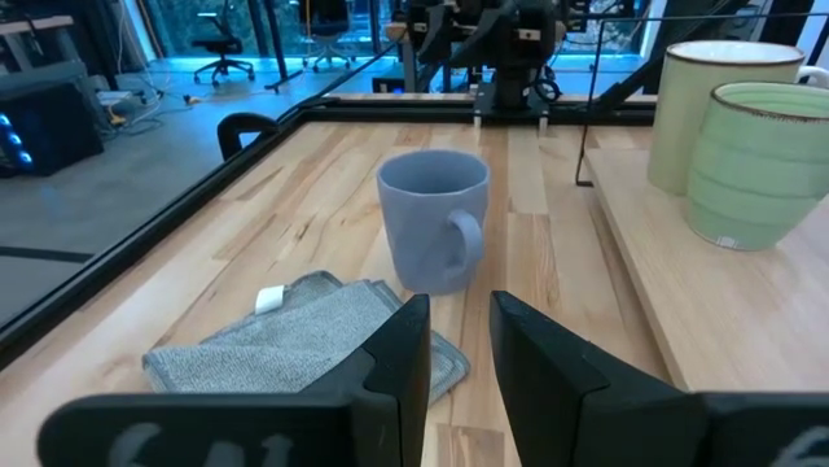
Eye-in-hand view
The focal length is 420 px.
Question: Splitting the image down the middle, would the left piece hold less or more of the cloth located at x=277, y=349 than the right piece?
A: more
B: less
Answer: A

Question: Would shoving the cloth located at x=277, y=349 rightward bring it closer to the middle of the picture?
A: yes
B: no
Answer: A

